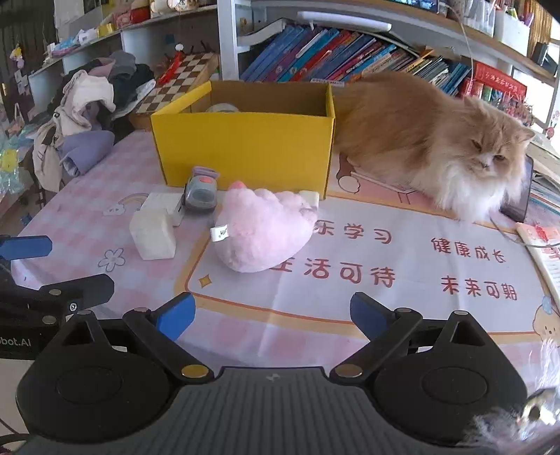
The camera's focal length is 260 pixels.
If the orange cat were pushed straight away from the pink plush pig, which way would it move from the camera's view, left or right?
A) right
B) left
A

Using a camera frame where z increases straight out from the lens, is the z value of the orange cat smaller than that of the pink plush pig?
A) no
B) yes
A

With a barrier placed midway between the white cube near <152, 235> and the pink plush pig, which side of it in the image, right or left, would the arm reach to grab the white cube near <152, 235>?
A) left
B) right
A

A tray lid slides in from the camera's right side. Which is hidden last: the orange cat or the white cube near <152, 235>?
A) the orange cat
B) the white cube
B

